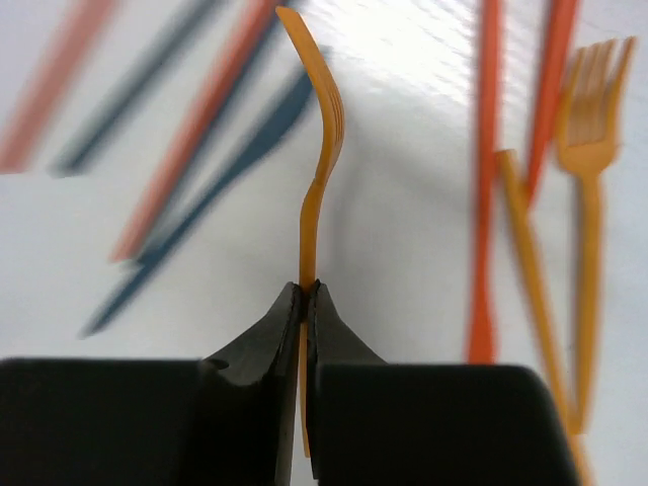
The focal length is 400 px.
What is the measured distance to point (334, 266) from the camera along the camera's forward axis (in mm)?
191

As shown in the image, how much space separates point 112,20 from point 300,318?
0.519ft

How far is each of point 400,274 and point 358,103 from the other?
0.079 meters

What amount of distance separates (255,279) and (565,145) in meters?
0.150

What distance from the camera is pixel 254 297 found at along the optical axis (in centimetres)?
20.3

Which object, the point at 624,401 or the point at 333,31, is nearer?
the point at 333,31

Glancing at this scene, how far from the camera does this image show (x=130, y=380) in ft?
0.107

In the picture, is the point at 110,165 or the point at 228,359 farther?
the point at 110,165

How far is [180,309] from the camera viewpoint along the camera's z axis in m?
0.213

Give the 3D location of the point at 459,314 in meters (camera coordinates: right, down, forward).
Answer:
(0.065, 0.031, 0.189)

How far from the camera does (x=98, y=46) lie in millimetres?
174

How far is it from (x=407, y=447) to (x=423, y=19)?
0.164 m

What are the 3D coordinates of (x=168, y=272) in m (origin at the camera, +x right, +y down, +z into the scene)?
(-0.081, 0.012, 0.207)

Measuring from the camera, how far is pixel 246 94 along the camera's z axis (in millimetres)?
171

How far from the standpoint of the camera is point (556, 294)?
17.9 centimetres

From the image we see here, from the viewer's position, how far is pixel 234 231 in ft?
0.633

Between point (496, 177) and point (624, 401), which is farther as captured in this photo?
point (624, 401)
